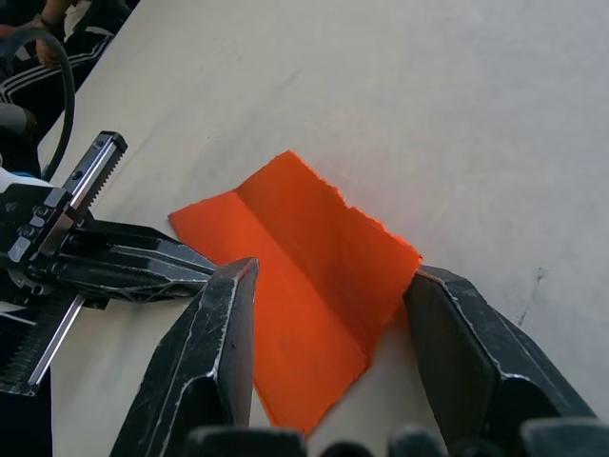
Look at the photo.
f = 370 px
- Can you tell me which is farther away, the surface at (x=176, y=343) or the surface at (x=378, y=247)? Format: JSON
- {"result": "surface at (x=378, y=247)"}
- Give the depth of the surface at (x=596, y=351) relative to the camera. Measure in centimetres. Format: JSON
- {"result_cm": 7.9}
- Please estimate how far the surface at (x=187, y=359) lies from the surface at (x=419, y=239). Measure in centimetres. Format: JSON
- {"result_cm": 7.6}
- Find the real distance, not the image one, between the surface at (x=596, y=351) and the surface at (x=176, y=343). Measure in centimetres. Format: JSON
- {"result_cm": 8.7}
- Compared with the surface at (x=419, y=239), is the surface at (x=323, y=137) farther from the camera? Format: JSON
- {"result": true}
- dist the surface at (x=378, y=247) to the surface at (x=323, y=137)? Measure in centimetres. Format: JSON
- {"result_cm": 7.1}
